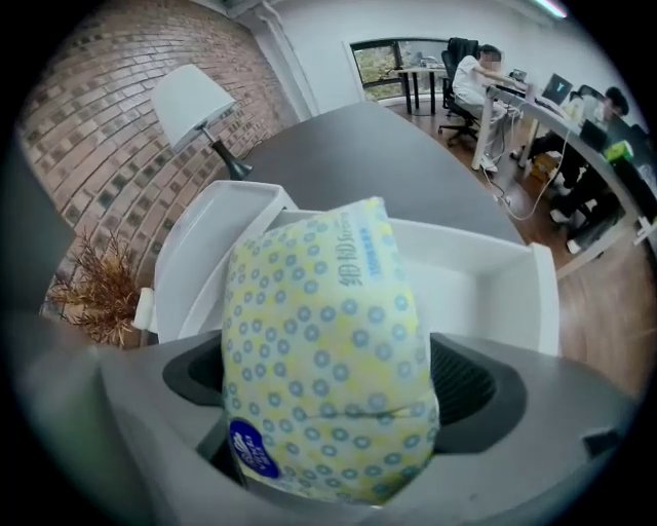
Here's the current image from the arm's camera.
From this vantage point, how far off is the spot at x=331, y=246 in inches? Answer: It's 3.0 inches away.
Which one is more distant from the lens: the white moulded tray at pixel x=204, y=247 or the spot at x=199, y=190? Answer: The farther one is the spot at x=199, y=190.
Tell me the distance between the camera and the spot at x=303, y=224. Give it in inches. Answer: 3.4 inches, roughly.
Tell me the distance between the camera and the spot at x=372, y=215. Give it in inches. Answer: 3.2 inches from the camera.
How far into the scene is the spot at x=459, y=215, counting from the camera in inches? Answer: Maybe 5.5 inches.
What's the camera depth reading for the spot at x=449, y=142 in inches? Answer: 51.8 inches from the camera.
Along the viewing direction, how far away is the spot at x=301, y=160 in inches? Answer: The spot at x=301, y=160 sits about 12.7 inches away.
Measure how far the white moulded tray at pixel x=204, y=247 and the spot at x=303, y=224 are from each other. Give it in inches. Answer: 4.8 inches
